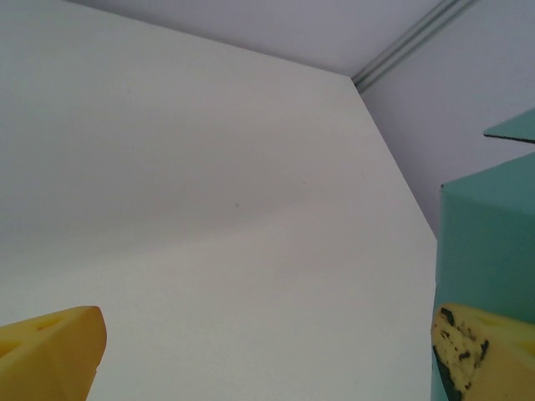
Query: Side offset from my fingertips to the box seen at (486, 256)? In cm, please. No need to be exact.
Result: 6 cm to the right
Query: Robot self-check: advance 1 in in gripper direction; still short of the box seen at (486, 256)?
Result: no
